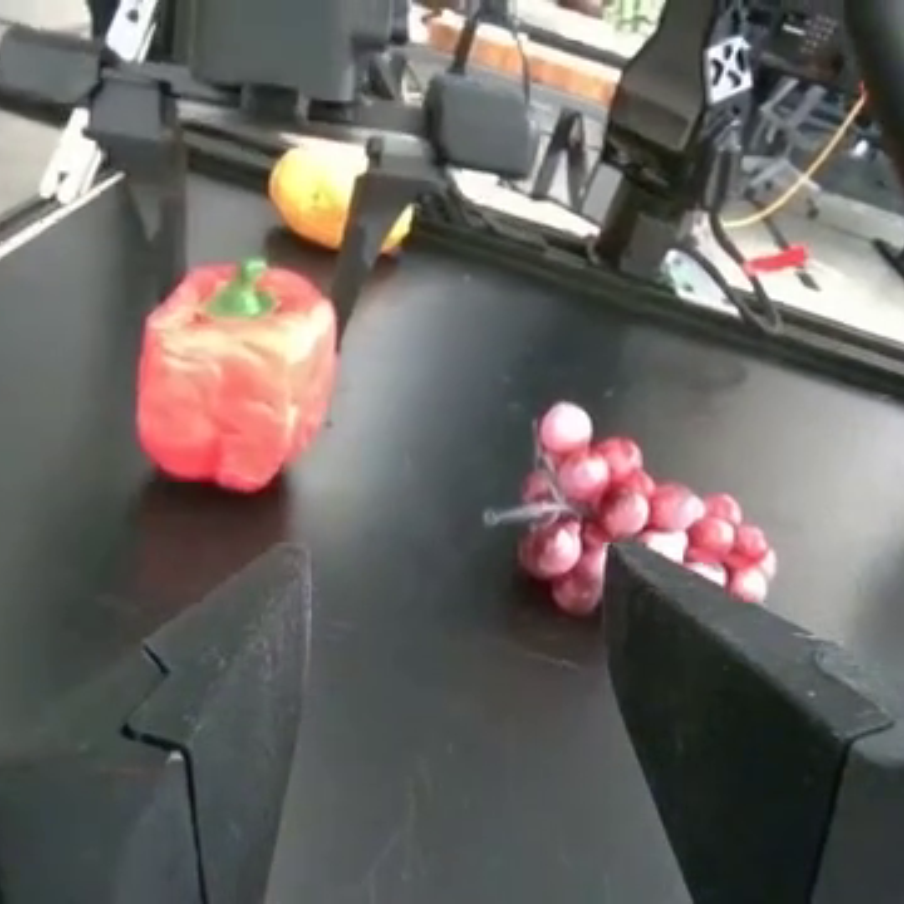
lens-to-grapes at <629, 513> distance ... 12 inches
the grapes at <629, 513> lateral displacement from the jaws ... Right 3 inches
